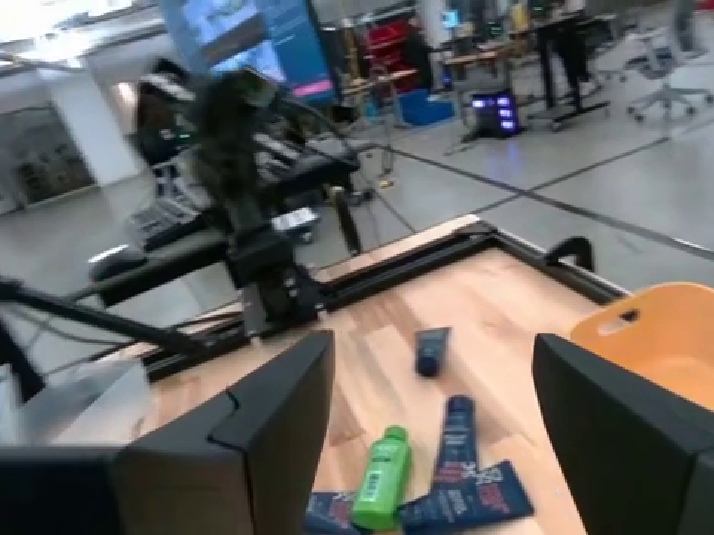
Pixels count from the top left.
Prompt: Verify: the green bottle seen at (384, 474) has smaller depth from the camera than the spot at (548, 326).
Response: yes

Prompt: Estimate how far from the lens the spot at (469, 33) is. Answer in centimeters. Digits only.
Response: 531.3

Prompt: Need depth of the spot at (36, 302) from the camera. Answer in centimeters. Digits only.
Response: 66.1

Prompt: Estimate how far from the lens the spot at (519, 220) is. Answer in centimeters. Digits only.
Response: 308.6

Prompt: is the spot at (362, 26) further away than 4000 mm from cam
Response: yes

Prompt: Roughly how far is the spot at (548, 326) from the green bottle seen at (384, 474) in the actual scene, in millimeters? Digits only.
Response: 282

